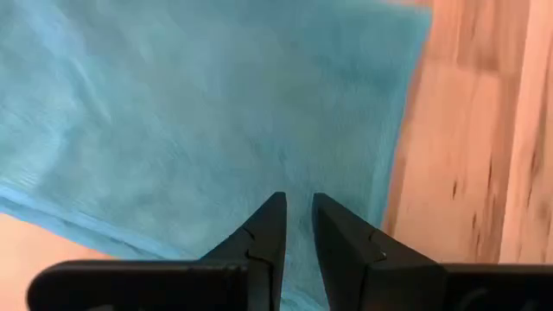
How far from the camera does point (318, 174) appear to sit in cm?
12.6

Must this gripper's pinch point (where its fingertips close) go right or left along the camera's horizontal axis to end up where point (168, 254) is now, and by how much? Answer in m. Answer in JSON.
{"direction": "left", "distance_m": 0.059}

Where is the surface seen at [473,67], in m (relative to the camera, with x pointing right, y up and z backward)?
(0.095, 0.044, -0.134)

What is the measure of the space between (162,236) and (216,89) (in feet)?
0.236

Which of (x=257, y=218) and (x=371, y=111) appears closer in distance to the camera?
(x=257, y=218)

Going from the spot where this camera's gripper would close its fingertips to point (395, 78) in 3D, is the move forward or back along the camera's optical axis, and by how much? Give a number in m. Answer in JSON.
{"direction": "forward", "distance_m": 0.023}

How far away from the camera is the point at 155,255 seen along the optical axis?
0.403ft

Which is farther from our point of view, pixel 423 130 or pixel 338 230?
pixel 423 130

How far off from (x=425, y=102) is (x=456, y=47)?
33 millimetres

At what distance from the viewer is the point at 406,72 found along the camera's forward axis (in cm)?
13.3

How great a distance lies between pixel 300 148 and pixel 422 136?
0.058 meters

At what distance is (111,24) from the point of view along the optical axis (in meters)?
0.139

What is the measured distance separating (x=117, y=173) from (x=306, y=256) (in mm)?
94

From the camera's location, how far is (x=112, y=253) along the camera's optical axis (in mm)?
124

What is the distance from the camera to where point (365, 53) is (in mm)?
134

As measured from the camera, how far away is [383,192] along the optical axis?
0.409 feet

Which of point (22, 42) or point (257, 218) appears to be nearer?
point (257, 218)

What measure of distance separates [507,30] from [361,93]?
81 millimetres

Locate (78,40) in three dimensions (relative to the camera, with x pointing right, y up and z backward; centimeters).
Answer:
(-10.0, 5.9, -13.8)

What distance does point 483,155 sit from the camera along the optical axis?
0.128 metres

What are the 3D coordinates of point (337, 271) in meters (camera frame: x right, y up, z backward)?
(0.016, -0.031, -0.077)

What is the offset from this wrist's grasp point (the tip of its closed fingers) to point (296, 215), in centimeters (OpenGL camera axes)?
(-0.2, -0.6, -1.3)

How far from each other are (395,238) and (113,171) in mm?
131

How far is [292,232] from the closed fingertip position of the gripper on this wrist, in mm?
18

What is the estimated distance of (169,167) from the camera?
12.9cm
